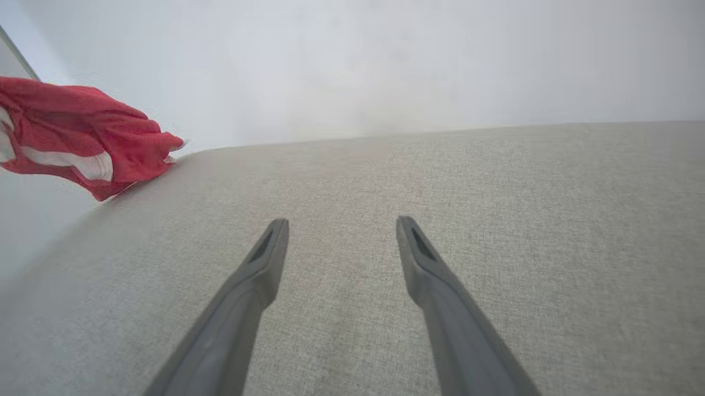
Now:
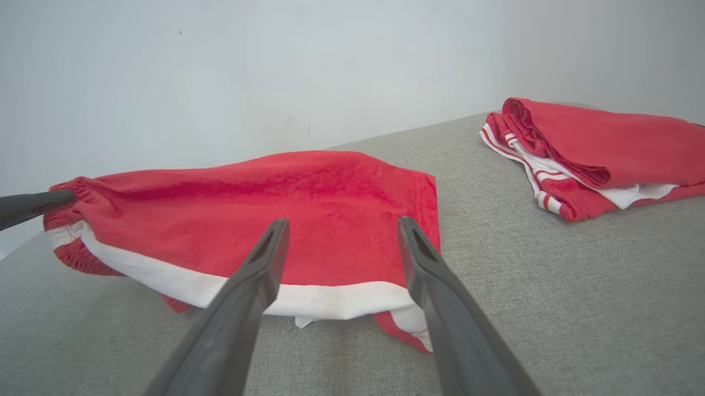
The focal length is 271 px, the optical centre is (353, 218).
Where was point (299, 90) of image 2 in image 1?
[461, 41]
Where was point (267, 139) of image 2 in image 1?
[400, 104]
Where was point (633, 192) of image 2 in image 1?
out of view
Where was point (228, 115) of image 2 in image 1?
[361, 67]
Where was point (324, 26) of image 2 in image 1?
out of view
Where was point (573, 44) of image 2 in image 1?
out of view
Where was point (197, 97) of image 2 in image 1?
[330, 41]
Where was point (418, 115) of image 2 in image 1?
[629, 97]
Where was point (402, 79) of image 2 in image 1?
[625, 39]
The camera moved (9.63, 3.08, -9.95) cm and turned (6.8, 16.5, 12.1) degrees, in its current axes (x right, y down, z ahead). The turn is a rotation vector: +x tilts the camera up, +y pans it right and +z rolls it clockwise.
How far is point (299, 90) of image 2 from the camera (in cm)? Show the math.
Same point in image 1: (461, 41)
Lens distortion: small
Corrected for the turn = (461, 41) rotated by (-6.8, -16.5, -12.1) degrees = (343, 82)
Shift in x = 343 - 299 = 44 px
Pixels from centre = 343 - 353 = -10 px
Depth = (focal length × move right - pixels from centre × move ahead) / shift = (271 × 9.63 - (-10) × (-9.95)) / 44 = (2609.73 - 99.5) / 44 = 2510.23 / 44 = 57.1 cm
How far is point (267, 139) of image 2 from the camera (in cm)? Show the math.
Same point in image 1: (400, 104)
Lens distortion: small
Corrected for the turn = (400, 104) rotated by (-6.8, -16.5, -12.1) degrees = (301, 141)
Shift in x = 301 - 267 = 34 px
Pixels from centre = 301 - 353 = -52 px
Depth = (focal length × move right - pixels from centre × move ahead) / shift = (271 × 9.63 - (-52) × (-9.95)) / 34 = (2609.73 - 517.4) / 34 = 2092.33 / 34 = 61.5 cm
